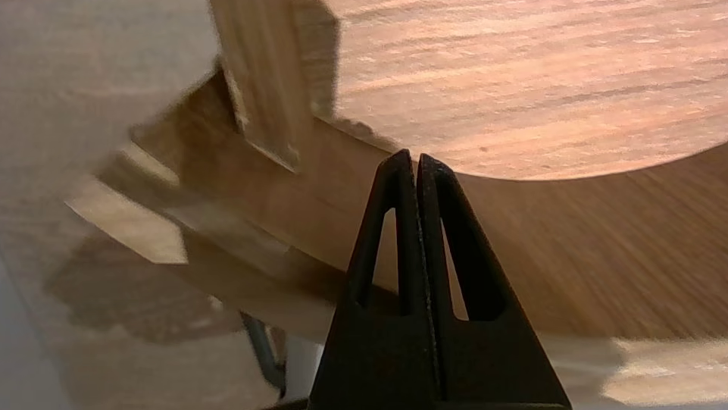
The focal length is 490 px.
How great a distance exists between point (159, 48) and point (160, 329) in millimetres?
494

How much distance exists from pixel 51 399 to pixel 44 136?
483 mm

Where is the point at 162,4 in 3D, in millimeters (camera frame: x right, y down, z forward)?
(-285, -283, 682)

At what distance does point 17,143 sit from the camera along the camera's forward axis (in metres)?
0.751

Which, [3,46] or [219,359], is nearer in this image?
[3,46]

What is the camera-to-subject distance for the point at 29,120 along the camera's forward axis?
29.07 inches

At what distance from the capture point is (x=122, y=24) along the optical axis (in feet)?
2.266

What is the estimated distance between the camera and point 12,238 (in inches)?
32.00

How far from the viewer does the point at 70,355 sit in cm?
91.4

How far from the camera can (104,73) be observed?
2.350 ft

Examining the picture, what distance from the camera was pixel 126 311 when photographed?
88.1 cm

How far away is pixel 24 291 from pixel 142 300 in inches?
7.69

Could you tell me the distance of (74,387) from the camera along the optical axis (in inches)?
37.22

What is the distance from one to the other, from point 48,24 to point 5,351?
52.0cm

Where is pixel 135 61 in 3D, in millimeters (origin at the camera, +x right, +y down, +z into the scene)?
(-333, -210, 711)

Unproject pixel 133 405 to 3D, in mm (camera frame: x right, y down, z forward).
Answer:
(-446, 387, 969)

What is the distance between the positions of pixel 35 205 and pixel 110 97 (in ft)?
0.744

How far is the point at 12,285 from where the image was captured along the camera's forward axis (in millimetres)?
839

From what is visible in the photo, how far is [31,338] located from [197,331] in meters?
0.279
